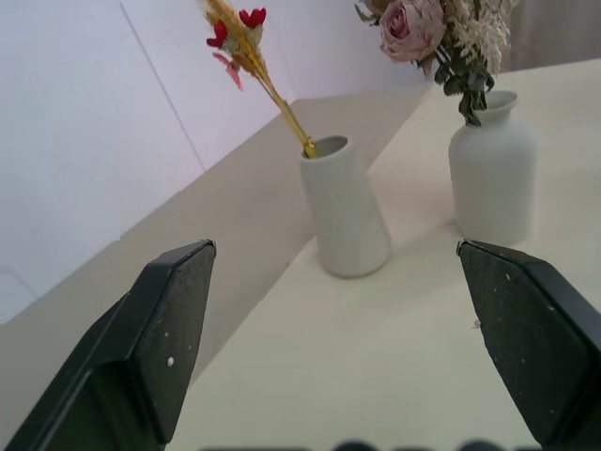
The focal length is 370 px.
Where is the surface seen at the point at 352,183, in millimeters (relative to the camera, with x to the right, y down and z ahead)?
(49, -41, 345)

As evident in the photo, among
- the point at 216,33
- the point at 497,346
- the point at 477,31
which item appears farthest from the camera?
the point at 216,33

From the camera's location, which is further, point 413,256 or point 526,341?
point 413,256

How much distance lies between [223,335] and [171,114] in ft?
1.747

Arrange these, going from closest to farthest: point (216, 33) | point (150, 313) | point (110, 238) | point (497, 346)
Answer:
point (150, 313) → point (497, 346) → point (216, 33) → point (110, 238)

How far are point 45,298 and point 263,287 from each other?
1.302 ft

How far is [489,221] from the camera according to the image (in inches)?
13.84

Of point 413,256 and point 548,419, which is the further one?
point 413,256

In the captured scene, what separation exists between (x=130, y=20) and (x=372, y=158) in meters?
0.503

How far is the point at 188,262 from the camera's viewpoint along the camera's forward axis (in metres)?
0.082

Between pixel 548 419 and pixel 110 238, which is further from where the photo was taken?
pixel 110 238

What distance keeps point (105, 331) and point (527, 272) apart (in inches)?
3.08

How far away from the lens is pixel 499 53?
0.890ft

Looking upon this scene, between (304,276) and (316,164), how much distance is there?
14.4cm

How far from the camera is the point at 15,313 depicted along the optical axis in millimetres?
570

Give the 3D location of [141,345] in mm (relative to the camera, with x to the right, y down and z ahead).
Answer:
(-26, 19, 60)

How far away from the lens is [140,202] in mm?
716

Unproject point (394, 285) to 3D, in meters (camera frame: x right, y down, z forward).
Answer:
(0.094, 0.057, 0.368)

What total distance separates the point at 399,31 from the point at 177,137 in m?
0.598

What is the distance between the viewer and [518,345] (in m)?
0.076

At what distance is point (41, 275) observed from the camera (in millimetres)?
592

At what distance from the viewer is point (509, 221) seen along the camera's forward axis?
13.78 inches

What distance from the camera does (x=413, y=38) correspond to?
265 mm
